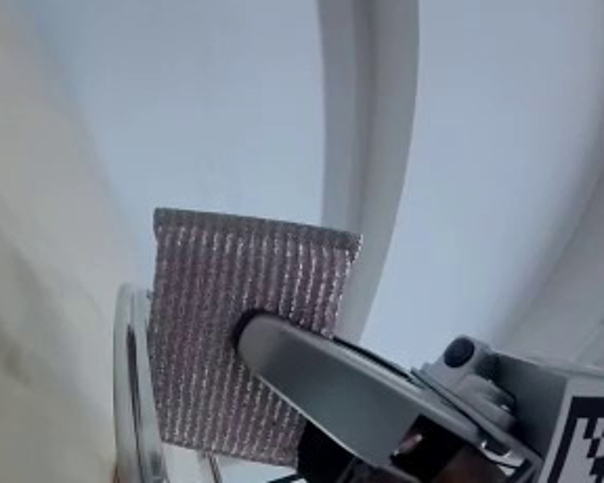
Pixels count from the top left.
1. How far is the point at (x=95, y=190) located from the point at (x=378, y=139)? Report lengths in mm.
763 mm.
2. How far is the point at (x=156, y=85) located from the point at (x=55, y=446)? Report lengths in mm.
731 mm.
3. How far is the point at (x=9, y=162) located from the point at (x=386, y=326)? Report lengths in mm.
1366 mm.
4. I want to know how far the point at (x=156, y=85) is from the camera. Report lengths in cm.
64.5 cm.
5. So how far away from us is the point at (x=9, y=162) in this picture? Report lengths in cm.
17.3 cm.
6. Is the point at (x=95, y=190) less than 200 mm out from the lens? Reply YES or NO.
NO.
